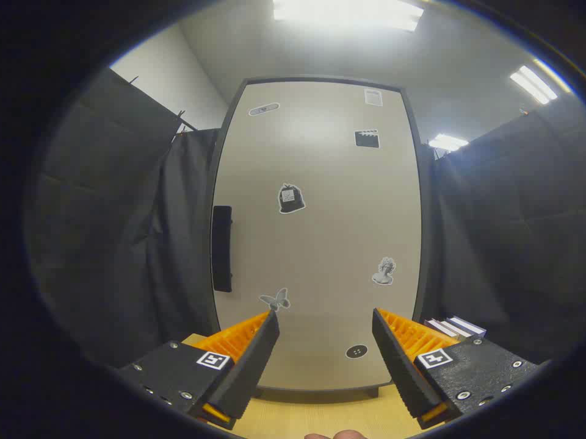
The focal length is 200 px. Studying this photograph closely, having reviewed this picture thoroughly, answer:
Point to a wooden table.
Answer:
[324, 417]

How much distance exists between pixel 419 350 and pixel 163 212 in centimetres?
121.5

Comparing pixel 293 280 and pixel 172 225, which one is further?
pixel 172 225

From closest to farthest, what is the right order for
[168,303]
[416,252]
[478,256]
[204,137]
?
1. [416,252]
2. [478,256]
3. [168,303]
4. [204,137]

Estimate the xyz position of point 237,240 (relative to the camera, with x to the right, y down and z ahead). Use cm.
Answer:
(-8.4, 3.5, 29.1)

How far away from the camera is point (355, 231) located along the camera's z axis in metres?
0.281

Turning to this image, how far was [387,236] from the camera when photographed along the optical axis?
0.276 metres

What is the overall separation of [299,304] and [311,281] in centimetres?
4.7

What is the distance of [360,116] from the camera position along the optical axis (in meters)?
0.295

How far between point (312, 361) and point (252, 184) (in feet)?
1.178

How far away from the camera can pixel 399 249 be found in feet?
0.893

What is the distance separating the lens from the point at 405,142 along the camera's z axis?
0.284 metres

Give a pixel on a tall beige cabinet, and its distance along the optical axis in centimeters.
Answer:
[324,231], 28.5 centimeters

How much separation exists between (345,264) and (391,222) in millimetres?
103

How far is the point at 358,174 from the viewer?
28.7 centimetres

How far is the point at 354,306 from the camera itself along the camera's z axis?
0.272 m

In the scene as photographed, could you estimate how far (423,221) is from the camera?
0.889ft

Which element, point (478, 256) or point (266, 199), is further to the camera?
point (478, 256)

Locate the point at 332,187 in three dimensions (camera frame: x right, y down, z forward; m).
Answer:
(0.058, -0.055, 0.289)

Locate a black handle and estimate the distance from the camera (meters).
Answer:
(222, 248), 0.280 meters
